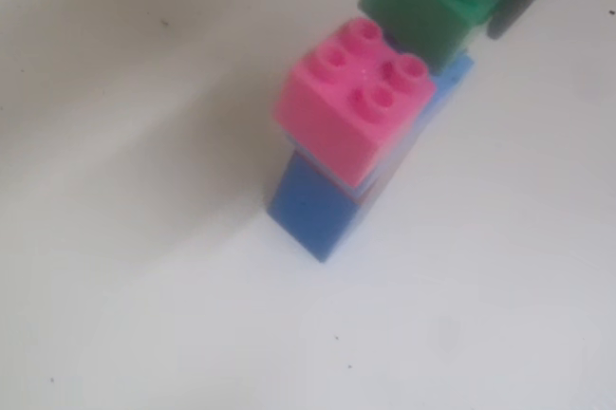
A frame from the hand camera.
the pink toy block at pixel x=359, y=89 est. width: 33 mm
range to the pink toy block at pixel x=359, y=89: 169 mm
